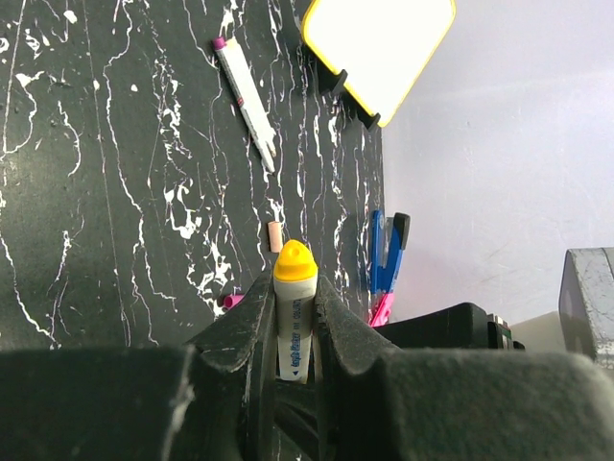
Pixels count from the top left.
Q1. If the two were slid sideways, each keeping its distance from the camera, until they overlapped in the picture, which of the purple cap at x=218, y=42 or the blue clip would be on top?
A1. the purple cap

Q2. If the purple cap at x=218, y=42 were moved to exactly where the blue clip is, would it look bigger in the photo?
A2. no

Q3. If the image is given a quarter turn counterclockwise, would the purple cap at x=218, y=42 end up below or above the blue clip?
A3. below

